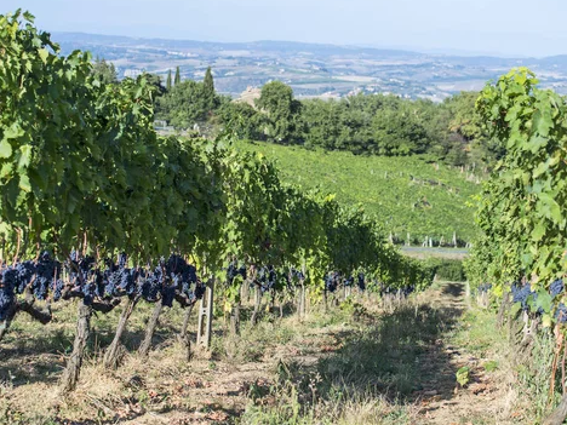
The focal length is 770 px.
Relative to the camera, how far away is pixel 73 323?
12.2 meters

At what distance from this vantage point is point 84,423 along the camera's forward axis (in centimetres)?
652

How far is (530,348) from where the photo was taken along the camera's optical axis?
9.64 meters

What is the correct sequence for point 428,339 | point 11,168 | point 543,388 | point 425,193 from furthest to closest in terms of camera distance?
1. point 425,193
2. point 428,339
3. point 543,388
4. point 11,168

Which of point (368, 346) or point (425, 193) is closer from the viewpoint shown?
point (368, 346)

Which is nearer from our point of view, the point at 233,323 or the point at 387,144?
the point at 233,323

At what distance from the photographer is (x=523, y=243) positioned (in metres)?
8.44

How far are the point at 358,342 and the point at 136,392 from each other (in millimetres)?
5667

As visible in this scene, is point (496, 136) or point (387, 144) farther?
point (387, 144)

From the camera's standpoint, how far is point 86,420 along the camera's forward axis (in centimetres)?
661

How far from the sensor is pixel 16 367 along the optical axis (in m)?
8.69

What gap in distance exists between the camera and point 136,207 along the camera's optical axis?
705cm

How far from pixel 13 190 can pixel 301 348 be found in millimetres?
7879

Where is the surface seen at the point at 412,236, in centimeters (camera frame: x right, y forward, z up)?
(855, 5129, -160)

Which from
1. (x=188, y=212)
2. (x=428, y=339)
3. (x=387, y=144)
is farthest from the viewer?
(x=387, y=144)

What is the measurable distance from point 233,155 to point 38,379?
3.94 metres

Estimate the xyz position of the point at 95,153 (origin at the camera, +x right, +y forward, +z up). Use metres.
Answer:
(-1.46, 5.94, 0.46)

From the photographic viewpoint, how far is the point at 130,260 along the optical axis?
9455mm

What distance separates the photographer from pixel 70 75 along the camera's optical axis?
5785 mm

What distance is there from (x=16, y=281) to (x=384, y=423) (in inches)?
129

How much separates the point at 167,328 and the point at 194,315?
2109 mm

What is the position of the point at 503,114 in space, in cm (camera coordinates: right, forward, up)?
(216, 760, 96)

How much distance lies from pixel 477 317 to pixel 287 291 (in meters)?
5.57
